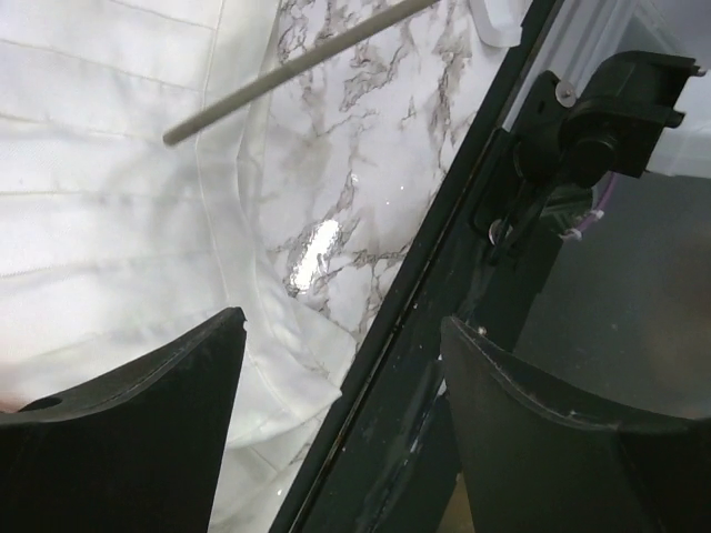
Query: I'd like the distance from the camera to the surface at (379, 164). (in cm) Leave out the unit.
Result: 38.4
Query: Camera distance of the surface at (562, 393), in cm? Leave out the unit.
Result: 8.0
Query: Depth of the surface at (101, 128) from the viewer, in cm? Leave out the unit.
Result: 23.8
